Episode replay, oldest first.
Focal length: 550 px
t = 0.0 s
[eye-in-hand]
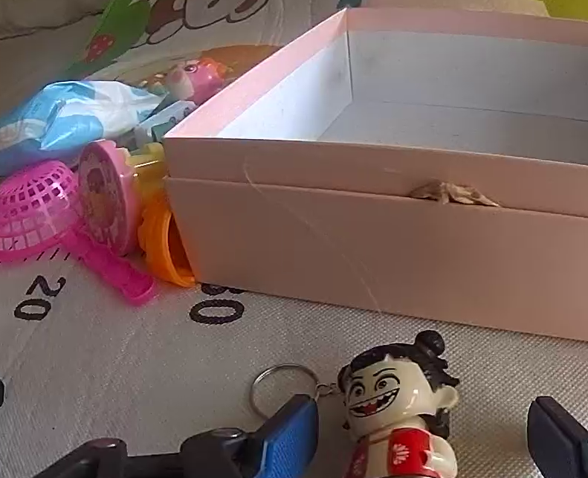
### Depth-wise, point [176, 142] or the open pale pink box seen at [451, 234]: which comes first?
The open pale pink box seen at [451, 234]

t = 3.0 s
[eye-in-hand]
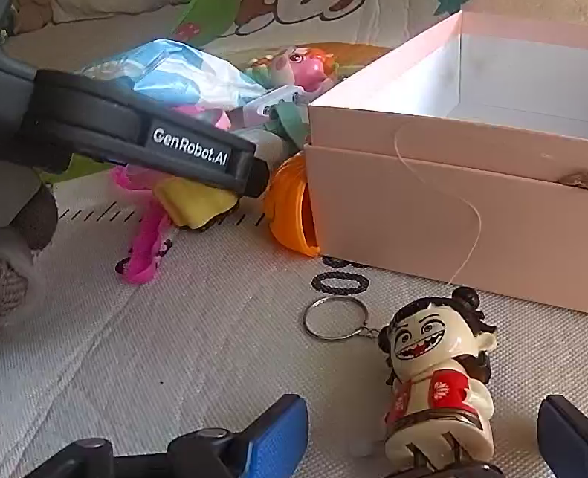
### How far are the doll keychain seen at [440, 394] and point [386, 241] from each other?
9.9 centimeters

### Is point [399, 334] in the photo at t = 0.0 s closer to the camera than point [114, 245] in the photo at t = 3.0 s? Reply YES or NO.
YES

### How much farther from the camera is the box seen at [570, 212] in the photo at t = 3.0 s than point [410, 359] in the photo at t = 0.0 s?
3.2 centimeters

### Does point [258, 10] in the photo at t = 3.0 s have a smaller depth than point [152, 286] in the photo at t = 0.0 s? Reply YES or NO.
NO

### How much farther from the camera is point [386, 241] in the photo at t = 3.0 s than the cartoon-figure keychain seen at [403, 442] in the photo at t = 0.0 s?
9.8 centimeters

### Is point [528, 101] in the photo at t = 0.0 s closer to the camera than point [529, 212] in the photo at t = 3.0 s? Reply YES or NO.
NO

